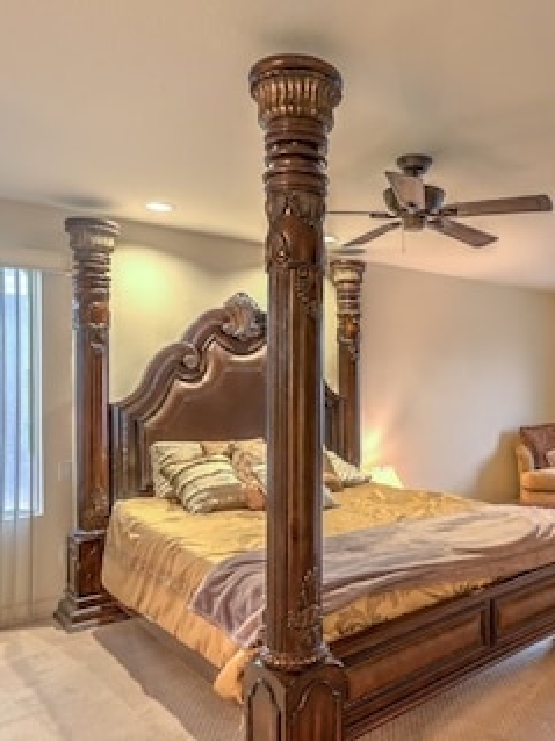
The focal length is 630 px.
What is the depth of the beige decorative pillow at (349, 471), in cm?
436.7
